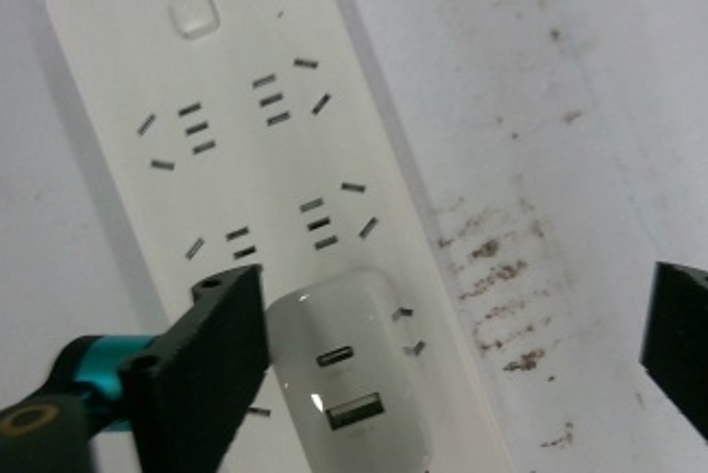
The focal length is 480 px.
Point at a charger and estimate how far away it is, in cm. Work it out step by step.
Pixel: (351, 393)
Opposite edges: (285, 400), (413, 373)
Apparent size = √((413 - 285)² + (400 - 373)²) = 131 px
Actual size ≈ 3.7 cm
Depth = focal length × actual size / apparent size = 480 × 3.7 / 131 = 13.6 cm
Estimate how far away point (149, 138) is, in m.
0.149
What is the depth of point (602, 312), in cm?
18.2
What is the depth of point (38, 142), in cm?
17.6
